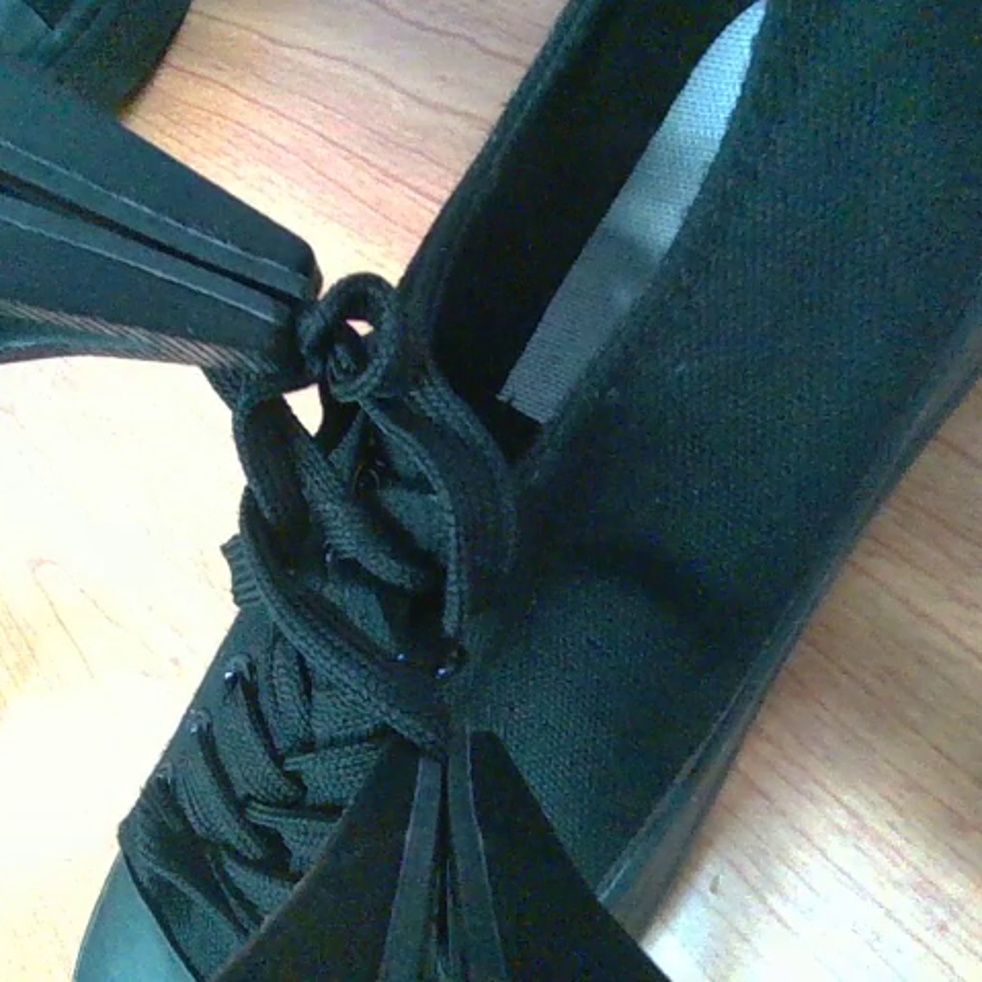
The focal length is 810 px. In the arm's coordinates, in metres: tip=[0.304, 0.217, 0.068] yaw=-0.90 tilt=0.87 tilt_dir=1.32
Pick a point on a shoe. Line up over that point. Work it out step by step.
Shoe: at (745, 234)
Where the gripper would land: (640, 737)
Gap right in the image ~ 0.038 m
Gap up in the image ~ 0.061 m
Image right, in the arm's axes = (cos(yaw), sin(yaw)) = (cos(-0.90), sin(-0.90)) = (0.622, -0.783)
Image up, in the arm's axes = (-sin(yaw), cos(yaw)) = (0.783, 0.622)
Move = gap right * image right + gap up * image up = 0.038 * (0.622, -0.783) + 0.061 * (0.783, 0.622) = (0.071, 0.008) m
Target = tip + move = (0.304, 0.217) + (0.071, 0.008) = (0.375, 0.225) m
Length of the move = sqrt(0.071**2 + 0.008**2) = 0.071 m
Lined up before moving (within 0.02 m)? 0.071 >= 0.02, so no
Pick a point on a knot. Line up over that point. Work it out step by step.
Knot: at (361, 367)
Where the gripper would land: (640, 737)
Gap right in the image ~ 0.000 m
Gap up in the image ~ 0.046 m
Image right, in the arm's axes = (cos(yaw), sin(yaw)) = (cos(-0.90), sin(-0.90)) = (0.622, -0.783)
Image up, in the arm's axes = (-sin(yaw), cos(yaw)) = (0.783, 0.622)
Move = gap right * image right + gap up * image up = 0.000 * (0.622, -0.783) + 0.046 * (0.783, 0.622) = (0.036, 0.029) m
Target = tip + move = (0.304, 0.217) + (0.036, 0.029) = (0.340, 0.246) m
Length of the move = sqrt(0.036**2 + 0.029**2) = 0.046 m
Lined up before moving (within 0.02 m)? 0.046 >= 0.02, so no
